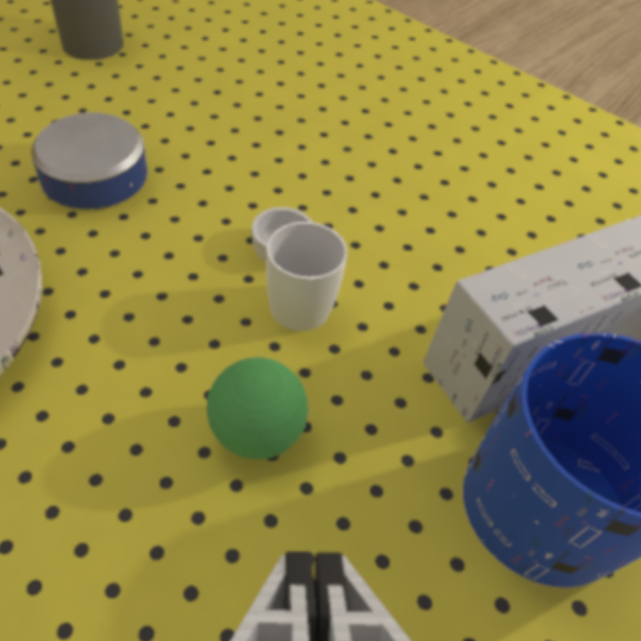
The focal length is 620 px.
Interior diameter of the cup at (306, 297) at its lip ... 1.8 inches
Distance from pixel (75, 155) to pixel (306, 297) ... 8.6 inches
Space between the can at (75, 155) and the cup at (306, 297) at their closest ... 5.6 inches
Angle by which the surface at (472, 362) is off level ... 90 degrees
